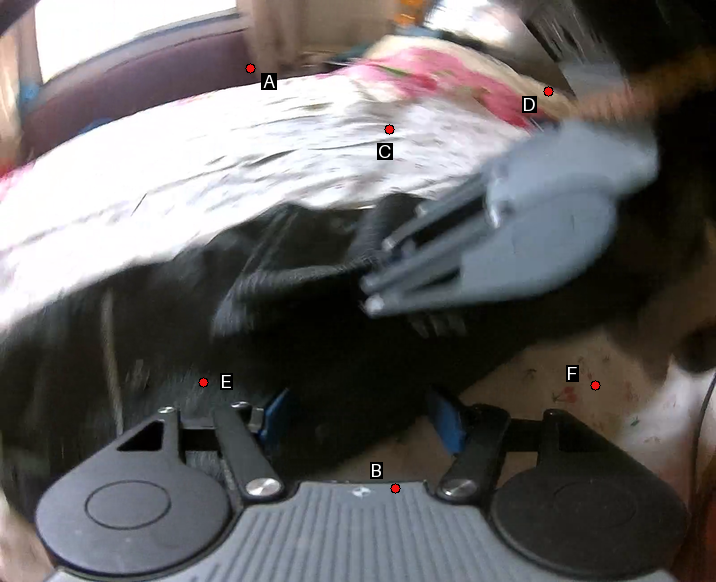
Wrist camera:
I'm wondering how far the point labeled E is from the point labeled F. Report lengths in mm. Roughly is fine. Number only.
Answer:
242
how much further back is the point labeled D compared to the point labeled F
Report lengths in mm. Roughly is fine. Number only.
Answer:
456
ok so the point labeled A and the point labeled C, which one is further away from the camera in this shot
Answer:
point labeled A
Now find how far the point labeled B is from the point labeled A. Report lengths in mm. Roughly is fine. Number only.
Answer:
2236
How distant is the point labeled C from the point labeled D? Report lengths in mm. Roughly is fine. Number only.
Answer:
516
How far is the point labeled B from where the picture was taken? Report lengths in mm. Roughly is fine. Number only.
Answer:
60
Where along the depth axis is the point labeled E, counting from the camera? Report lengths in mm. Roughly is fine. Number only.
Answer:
160
